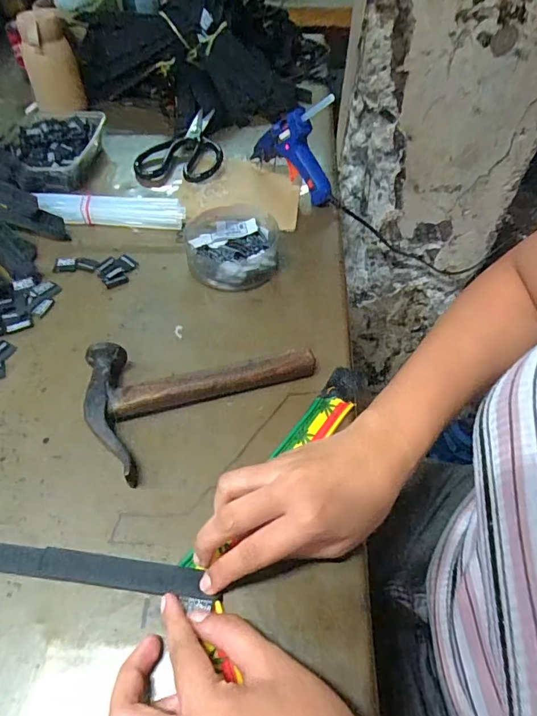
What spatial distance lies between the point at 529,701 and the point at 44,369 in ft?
1.272

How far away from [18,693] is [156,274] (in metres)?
0.359

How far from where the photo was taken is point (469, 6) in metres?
0.404

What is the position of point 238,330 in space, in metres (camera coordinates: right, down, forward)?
(-0.028, -0.025, 0.416)

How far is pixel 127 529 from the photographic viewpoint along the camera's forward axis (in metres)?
0.302

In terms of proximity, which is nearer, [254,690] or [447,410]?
[254,690]

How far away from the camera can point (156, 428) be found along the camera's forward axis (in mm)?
352

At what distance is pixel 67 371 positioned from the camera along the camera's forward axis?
0.387m

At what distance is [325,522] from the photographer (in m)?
0.253

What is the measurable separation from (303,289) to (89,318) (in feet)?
0.707

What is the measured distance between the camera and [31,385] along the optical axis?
14.94 inches

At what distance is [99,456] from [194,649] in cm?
16.0

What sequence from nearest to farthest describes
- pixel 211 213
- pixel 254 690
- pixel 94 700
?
pixel 254 690 → pixel 94 700 → pixel 211 213

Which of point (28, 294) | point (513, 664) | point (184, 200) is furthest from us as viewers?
point (184, 200)

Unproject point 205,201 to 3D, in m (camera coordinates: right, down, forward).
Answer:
(-0.080, -0.199, 0.568)

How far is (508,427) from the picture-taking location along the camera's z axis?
0.719 ft

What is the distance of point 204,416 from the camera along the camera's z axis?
1.173 feet

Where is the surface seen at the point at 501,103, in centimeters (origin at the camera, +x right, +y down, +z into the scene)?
(24.1, -26.4, 46.1)

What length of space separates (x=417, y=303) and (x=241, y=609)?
1.737 ft

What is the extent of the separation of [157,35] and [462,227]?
61.6 cm

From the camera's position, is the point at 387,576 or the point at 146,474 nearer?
the point at 146,474

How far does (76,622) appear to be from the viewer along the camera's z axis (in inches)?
10.46
